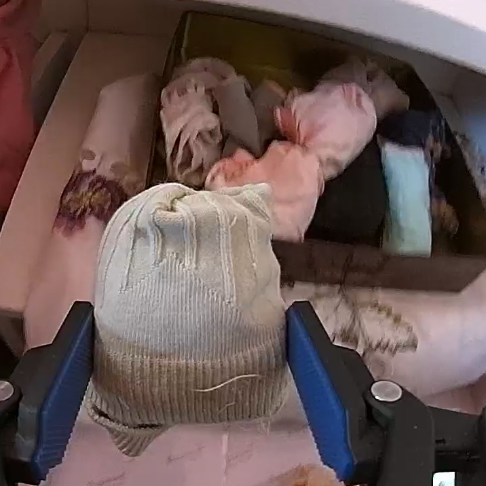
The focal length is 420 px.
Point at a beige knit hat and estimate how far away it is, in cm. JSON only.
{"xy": [190, 319], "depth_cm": 10.3}
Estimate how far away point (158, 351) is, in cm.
10.2
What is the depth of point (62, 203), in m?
0.29
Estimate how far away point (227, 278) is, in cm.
10.6
